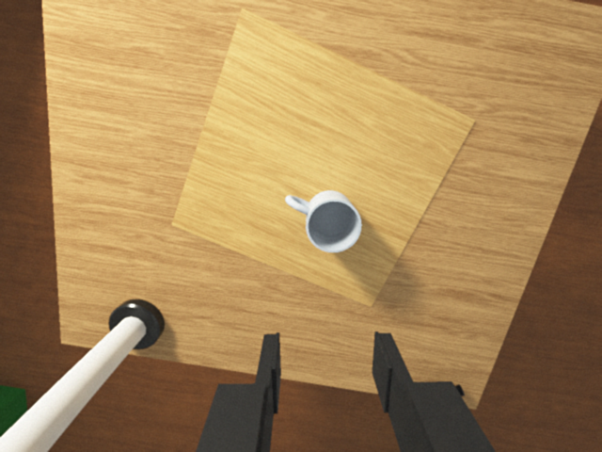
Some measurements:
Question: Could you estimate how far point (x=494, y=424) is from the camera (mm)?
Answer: Approximately 1490 mm.

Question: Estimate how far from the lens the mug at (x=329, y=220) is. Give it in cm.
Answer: The mug at (x=329, y=220) sits about 46.6 cm away.

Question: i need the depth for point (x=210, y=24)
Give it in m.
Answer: It's roughly 0.404 m from the lens.

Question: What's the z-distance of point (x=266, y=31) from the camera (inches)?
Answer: I'd estimate 15.9 in.

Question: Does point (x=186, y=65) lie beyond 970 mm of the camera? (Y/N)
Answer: N.

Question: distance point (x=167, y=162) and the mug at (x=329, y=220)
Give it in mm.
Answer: My estimate is 267 mm.

